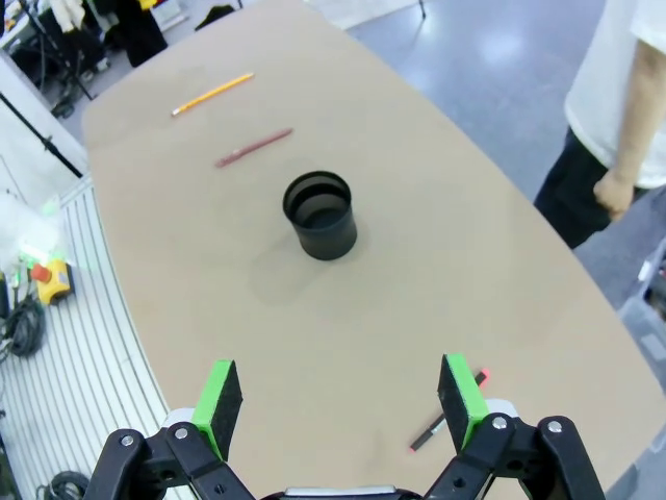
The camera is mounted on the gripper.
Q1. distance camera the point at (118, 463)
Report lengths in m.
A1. Somewhere near 0.078 m.

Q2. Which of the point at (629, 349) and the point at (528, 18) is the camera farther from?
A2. The farther one is the point at (528, 18).

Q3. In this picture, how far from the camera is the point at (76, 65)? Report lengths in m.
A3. Roughly 2.226 m.

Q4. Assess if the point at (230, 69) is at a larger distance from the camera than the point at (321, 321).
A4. yes

